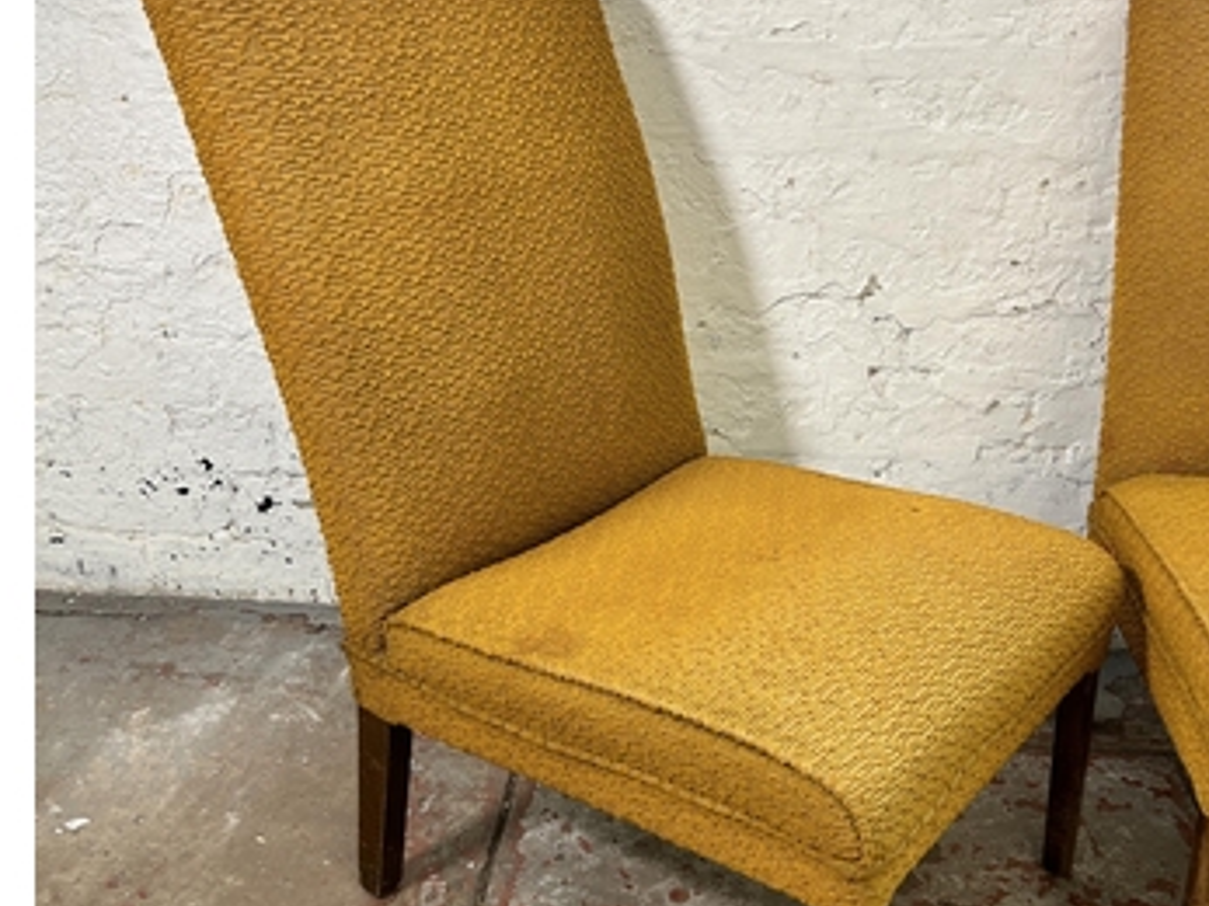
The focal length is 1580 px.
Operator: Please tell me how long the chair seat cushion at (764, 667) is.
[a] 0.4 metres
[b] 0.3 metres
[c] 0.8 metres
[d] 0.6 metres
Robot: [d]
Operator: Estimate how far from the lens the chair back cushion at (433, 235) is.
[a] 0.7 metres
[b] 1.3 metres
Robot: [b]
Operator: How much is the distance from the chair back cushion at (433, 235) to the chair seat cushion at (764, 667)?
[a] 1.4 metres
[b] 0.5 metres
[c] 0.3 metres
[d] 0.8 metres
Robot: [b]
